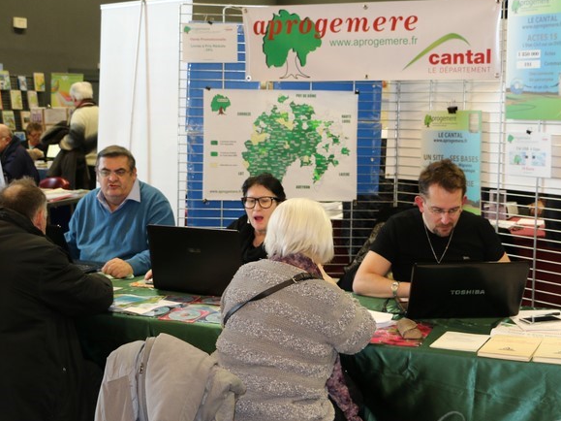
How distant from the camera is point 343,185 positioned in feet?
14.9

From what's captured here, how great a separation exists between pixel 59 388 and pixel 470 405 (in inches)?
52.0

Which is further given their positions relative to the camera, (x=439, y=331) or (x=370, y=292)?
(x=370, y=292)

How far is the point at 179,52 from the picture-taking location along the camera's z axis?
5066 millimetres

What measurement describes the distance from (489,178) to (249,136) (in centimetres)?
136

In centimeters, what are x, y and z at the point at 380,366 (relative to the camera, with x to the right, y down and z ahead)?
(32, 49, 255)

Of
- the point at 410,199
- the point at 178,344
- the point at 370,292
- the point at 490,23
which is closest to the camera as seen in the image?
the point at 178,344

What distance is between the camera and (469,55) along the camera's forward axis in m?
4.10

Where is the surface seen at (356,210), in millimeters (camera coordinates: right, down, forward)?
(439, -3, 4669)

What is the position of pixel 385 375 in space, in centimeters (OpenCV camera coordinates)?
(33, 52, 254)

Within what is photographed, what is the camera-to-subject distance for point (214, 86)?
486cm

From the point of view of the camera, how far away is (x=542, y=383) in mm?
2306

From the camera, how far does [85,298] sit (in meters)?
2.75

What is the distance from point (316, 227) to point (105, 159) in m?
1.73

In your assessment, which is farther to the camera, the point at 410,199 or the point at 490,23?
the point at 410,199

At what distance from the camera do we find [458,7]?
4.10 meters

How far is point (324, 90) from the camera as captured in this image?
178 inches

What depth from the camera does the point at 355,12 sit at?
4318 mm

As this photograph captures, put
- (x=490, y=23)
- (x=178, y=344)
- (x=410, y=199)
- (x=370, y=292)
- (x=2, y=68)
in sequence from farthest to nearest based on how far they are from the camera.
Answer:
(x=2, y=68) → (x=410, y=199) → (x=490, y=23) → (x=370, y=292) → (x=178, y=344)

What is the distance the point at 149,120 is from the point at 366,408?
10.5 feet

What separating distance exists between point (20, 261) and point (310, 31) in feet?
7.66

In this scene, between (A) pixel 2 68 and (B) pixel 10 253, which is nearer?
(B) pixel 10 253

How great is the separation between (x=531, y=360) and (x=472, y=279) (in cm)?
43
